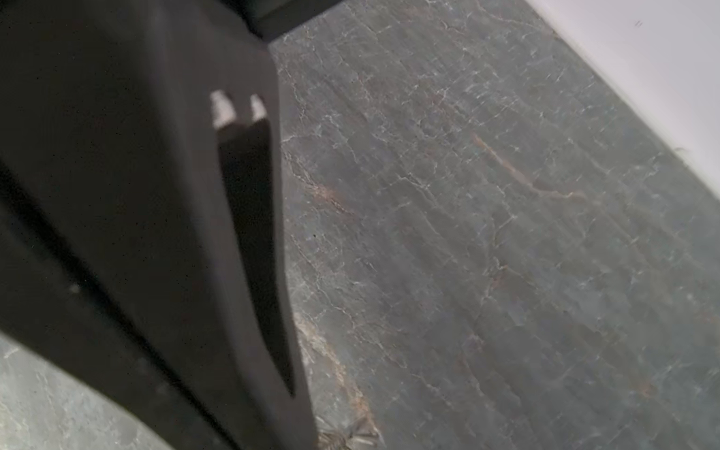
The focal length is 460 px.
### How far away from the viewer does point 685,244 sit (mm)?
Its depth is about 451 millimetres.

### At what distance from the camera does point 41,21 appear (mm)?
Close to 39 millimetres.

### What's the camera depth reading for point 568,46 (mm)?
Roughly 585 millimetres from the viewpoint.

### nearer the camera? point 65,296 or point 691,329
Point 65,296, it seems.

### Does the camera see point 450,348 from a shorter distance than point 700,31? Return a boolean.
True

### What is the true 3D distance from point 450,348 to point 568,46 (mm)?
It comes to 404 millimetres.

